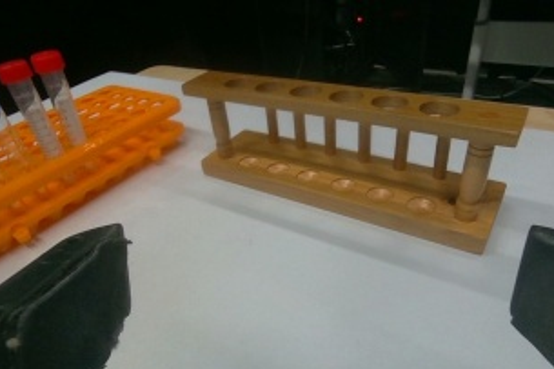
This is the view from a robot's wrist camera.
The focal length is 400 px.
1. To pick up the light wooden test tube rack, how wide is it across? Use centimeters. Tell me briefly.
Width-wise, the light wooden test tube rack comes in at 8.9 cm.
